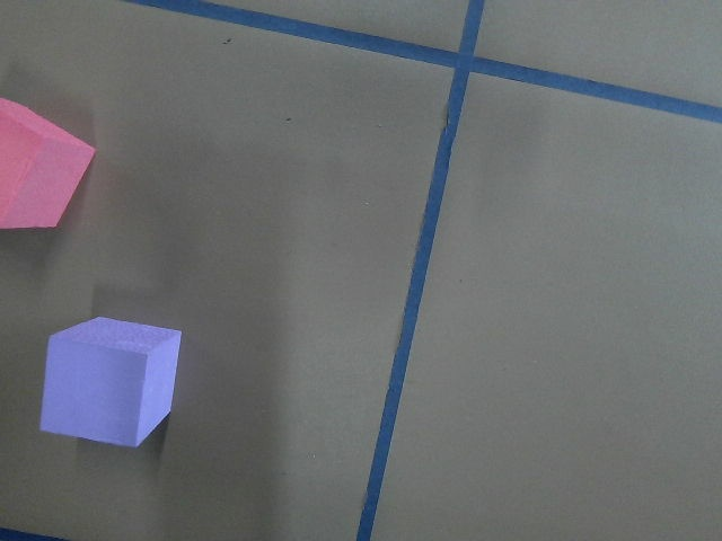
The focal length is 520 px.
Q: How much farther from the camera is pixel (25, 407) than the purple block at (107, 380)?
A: ~64 mm
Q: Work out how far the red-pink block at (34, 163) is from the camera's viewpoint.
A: ~303 mm
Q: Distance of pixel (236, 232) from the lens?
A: ~363 mm
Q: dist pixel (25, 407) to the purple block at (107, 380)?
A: ~116 mm
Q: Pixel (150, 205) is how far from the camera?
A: ~361 mm
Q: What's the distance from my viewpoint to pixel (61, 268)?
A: ~366 mm
